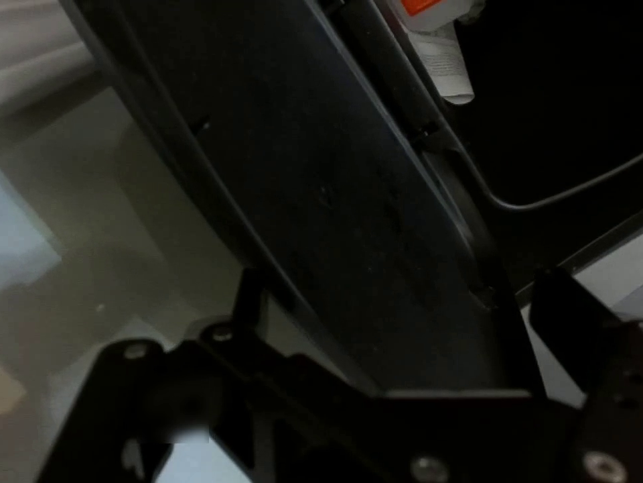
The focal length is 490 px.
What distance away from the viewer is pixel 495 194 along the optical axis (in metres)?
0.467

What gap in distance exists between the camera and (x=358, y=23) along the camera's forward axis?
38.2 centimetres

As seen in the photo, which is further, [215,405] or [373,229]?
[373,229]

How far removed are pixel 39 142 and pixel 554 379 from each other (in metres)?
0.484

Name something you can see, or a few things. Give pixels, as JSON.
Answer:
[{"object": "lid", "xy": [342, 180]}]

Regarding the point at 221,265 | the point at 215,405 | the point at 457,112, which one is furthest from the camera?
the point at 457,112

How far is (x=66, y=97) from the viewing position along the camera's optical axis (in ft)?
0.859

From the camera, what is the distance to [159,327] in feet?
0.774

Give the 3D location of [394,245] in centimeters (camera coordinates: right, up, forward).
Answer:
(5.1, -0.3, 34.9)

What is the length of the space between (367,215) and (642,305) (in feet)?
0.961

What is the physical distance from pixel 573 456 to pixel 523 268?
42.5 cm

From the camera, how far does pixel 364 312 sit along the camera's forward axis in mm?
270

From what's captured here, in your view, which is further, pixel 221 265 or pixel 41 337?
pixel 221 265

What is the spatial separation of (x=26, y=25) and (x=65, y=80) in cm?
3.3

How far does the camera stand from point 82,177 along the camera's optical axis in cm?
24.1

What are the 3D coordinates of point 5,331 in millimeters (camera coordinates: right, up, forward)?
(-109, -31, 167)

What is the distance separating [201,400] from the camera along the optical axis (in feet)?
0.372

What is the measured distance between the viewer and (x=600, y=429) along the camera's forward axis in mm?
78
